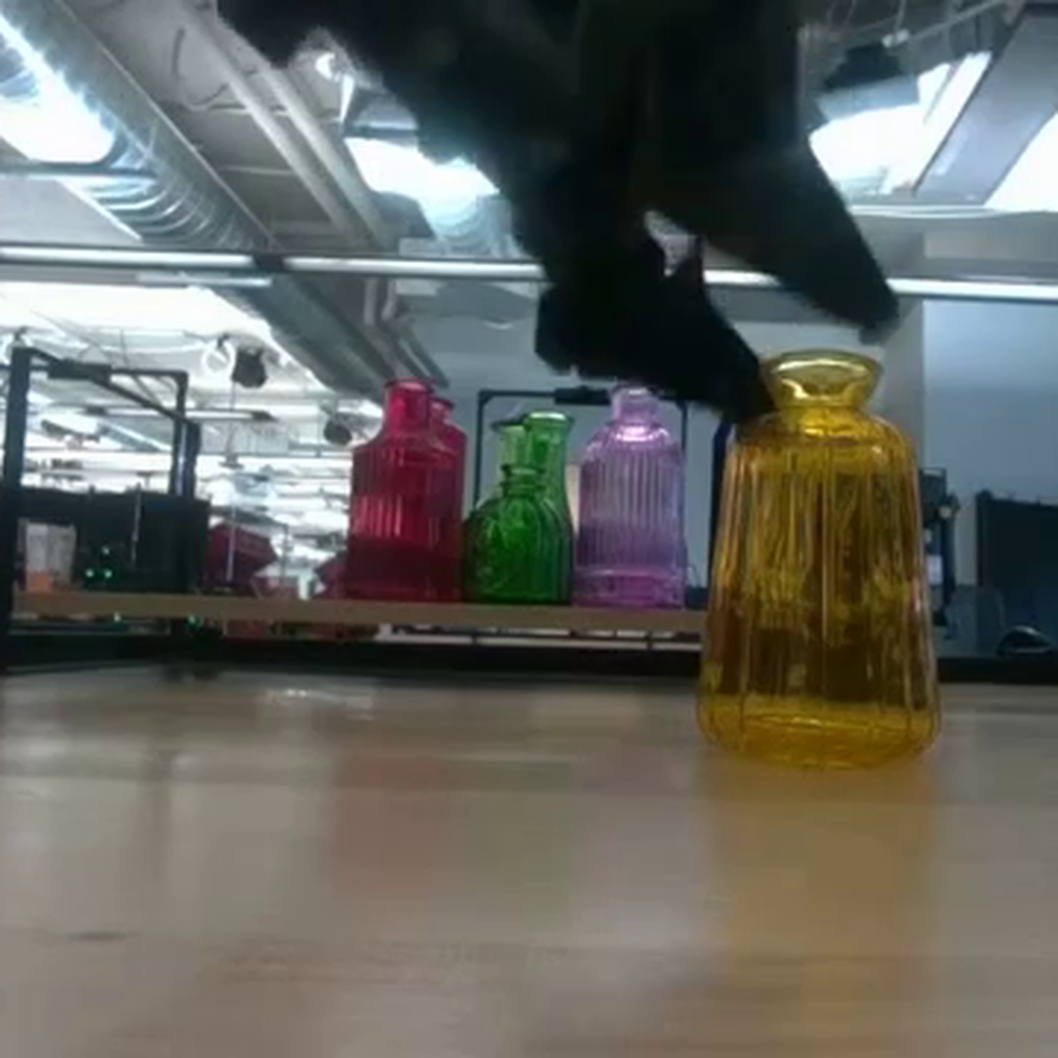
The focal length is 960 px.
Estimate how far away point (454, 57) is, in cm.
26.4
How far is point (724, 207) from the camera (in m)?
0.232
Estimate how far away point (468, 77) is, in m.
0.268
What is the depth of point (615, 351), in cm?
32.4
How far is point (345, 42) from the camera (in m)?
0.289
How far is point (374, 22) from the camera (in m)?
0.274
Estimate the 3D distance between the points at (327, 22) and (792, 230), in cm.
16.0
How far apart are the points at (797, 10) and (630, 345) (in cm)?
12.2
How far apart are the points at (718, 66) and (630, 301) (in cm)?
12.0
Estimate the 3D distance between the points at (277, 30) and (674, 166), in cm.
16.2
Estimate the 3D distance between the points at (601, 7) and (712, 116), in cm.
4.7
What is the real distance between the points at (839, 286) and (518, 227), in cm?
10.9
